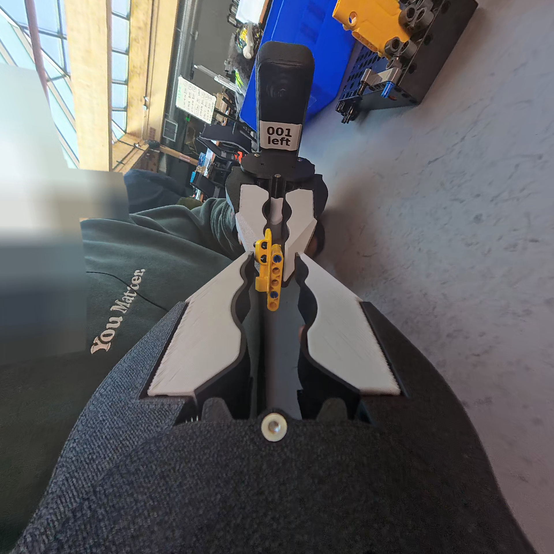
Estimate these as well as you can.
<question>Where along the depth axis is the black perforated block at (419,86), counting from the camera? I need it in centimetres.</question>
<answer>16.6 cm</answer>
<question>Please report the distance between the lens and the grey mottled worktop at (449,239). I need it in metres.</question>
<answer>0.127 m</answer>
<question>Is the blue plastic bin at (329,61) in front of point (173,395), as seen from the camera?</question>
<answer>nope</answer>
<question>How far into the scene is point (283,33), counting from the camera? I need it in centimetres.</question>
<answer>26.4 cm</answer>
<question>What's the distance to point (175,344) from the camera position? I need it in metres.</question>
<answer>0.075 m</answer>
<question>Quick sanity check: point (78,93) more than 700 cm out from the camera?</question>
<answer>nope</answer>
